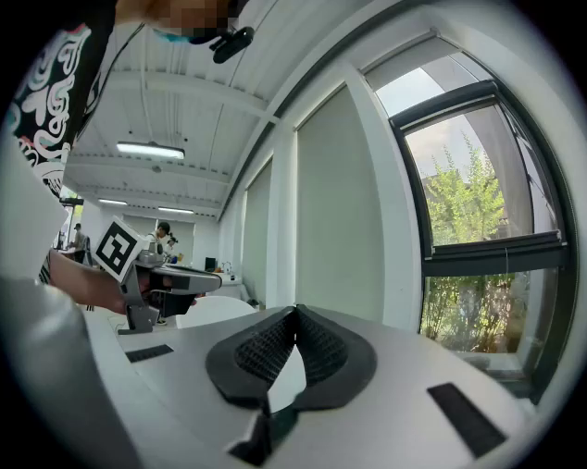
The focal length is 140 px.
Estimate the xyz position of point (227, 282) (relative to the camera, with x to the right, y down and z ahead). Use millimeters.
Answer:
(-982, 714, 1907)

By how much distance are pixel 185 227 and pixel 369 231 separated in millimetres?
5575

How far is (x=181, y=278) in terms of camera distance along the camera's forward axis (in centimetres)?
16.2

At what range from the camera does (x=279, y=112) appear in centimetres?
153.1

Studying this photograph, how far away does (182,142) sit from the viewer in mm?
1966

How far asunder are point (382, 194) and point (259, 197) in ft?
7.050

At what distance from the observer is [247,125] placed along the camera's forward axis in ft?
6.010

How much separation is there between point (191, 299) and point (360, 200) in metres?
0.894

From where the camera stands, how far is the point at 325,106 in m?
1.121

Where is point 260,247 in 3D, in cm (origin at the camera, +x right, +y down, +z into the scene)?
(-51.0, 20.1, 213.5)

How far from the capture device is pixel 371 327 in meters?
0.065

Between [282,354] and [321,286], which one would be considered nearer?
[282,354]

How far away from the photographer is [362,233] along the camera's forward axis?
0.767 metres

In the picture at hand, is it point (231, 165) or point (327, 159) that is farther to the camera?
point (231, 165)

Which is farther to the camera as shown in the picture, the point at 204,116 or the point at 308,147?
the point at 204,116

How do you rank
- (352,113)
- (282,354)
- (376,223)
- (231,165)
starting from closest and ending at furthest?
(282,354) → (376,223) → (352,113) → (231,165)

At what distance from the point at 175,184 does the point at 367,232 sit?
4807 millimetres

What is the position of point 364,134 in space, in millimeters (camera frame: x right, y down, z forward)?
(477, -676, 770)

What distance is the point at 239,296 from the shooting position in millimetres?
2061

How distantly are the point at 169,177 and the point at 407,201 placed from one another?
465.9 centimetres

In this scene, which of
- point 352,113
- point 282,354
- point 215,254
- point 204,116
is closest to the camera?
point 282,354

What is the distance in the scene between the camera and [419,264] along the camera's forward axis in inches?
20.72

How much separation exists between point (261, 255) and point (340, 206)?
1.492 meters
